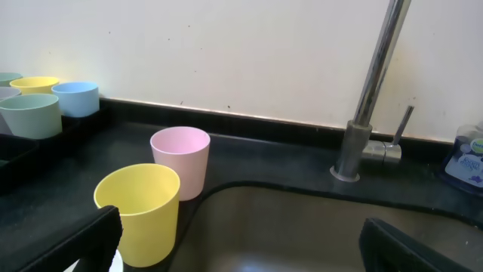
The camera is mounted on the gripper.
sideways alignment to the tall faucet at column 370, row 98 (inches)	right: 6.2
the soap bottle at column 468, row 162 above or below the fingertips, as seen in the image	above
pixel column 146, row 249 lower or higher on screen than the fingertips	lower
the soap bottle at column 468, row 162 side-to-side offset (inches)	right: 12.5
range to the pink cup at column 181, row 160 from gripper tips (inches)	7.6
